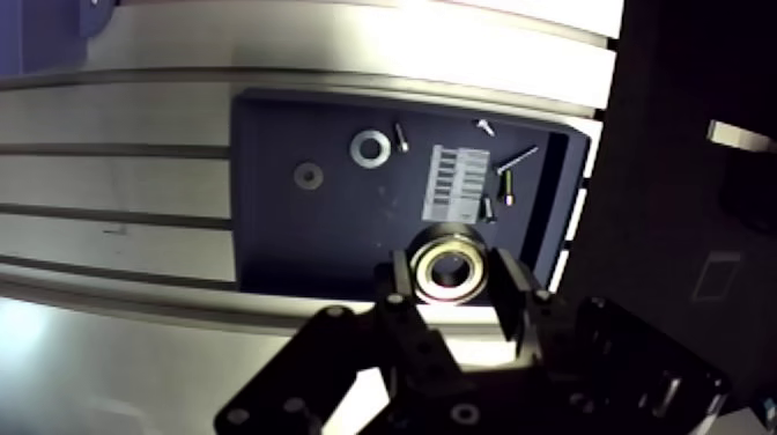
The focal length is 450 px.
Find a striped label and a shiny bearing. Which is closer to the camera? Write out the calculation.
Striped label: pixel (457, 183), depth ~ 27.5 cm
Shiny bearing: pixel (453, 268), depth ~ 18.4 cm
Comparison: 18.4 < 27.5
Closer: shiny bearing
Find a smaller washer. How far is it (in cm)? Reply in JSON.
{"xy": [309, 176], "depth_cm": 26.9}
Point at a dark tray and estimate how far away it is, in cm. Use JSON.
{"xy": [290, 244], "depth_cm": 28.8}
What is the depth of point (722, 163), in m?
1.31
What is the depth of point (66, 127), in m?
0.25
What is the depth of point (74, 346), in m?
0.32
